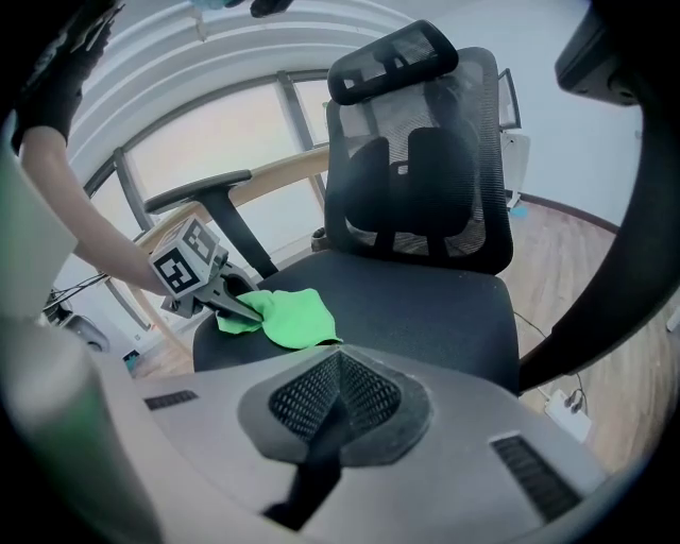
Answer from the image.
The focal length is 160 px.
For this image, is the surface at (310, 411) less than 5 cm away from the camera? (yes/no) no
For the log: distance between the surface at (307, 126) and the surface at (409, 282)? 199.1 cm
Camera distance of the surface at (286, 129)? 129.7 cm
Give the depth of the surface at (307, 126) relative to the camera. 138.8 cm
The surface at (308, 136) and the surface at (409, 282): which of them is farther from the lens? the surface at (308, 136)
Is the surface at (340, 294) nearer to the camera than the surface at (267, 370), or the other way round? the surface at (267, 370)
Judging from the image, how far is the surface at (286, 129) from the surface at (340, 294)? 189.4 cm
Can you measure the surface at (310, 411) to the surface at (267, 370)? 3.6 cm
